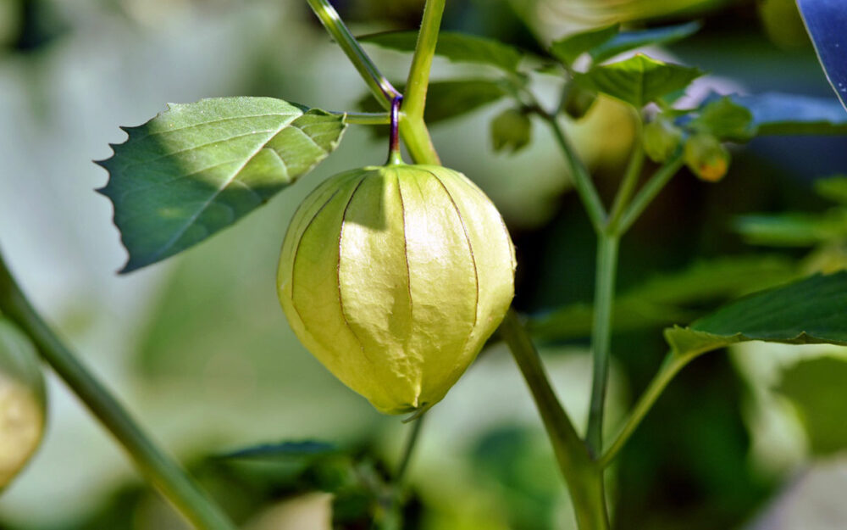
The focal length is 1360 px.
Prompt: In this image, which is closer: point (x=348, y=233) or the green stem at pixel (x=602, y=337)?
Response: point (x=348, y=233)

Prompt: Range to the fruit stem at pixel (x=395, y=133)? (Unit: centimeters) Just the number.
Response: 19.9

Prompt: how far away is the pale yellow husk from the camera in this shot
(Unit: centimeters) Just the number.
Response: 19.7

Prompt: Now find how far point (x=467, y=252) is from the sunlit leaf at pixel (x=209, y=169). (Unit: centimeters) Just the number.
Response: 4.2

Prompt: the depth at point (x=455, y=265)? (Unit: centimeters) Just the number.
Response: 19.9

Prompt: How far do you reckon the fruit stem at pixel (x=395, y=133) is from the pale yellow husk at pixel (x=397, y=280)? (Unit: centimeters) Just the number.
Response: 2.2

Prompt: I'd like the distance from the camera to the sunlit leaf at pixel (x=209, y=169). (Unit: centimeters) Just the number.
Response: 17.7

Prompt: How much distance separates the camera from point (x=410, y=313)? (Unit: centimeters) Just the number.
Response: 19.9

